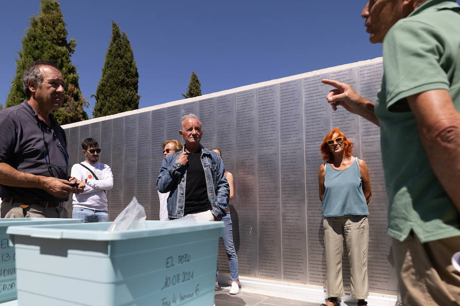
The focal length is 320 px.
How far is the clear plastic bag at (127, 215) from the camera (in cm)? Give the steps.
Endpoints: (136, 198), (109, 230)
True size ≈ 11.7 cm
Size in the image = √((136 - 109)² + (230 - 198)²) = 42 px
Distance = focal length × true size / size in the image = 320 × 11.7 / 42 = 89.1 cm
